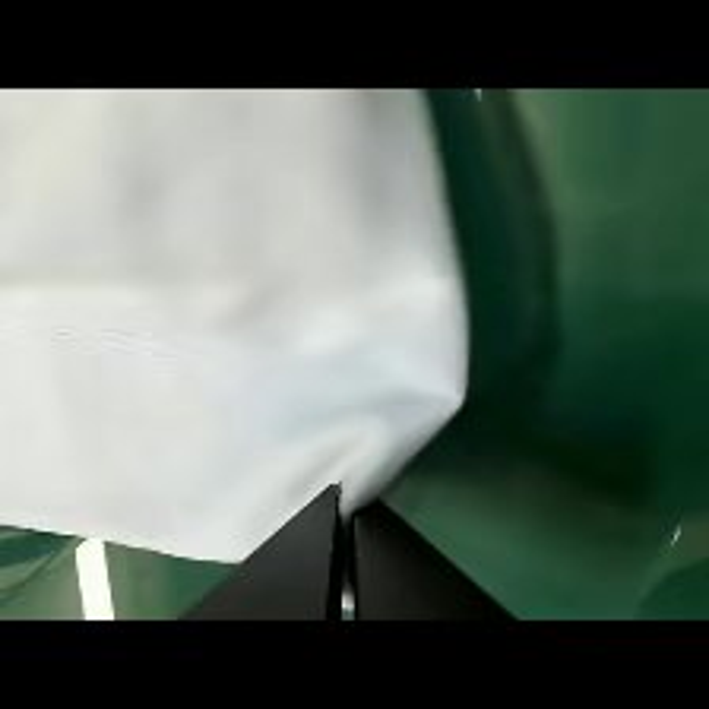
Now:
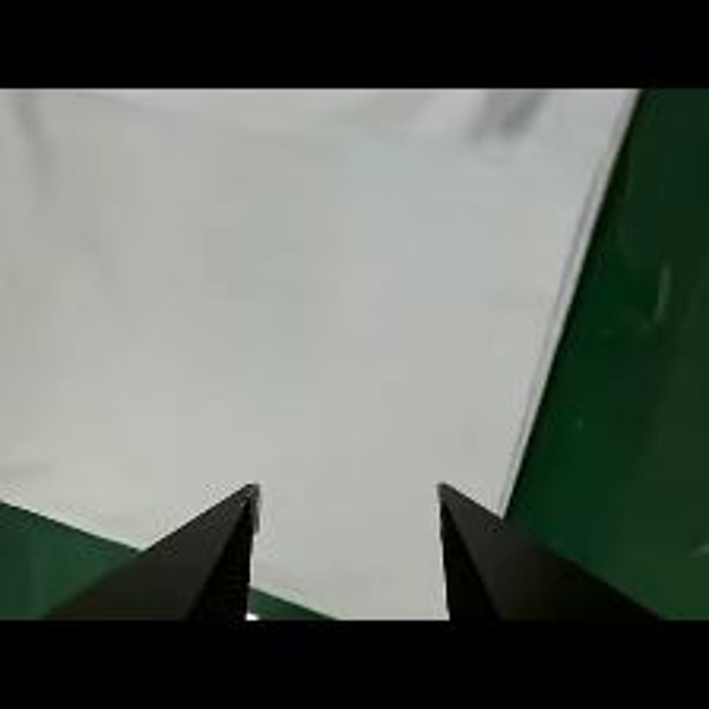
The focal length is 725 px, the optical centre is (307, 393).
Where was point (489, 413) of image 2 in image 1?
out of view
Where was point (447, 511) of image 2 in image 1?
on the gripper
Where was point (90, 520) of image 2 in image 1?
out of view
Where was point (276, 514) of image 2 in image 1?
out of view
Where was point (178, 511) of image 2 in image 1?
out of view
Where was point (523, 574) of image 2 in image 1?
on the gripper
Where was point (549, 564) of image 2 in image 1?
on the gripper
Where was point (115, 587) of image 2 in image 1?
on the gripper
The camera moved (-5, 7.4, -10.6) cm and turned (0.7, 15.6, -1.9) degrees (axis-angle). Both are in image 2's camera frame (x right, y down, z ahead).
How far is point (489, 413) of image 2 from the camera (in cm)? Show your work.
Same point in image 1: out of view, so can't triangulate
Estimated depth ≈ 30.2 cm
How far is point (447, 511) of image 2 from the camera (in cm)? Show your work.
Same point in image 1: it moves with the camera, so can't triangulate
Estimated depth ≈ 15.2 cm
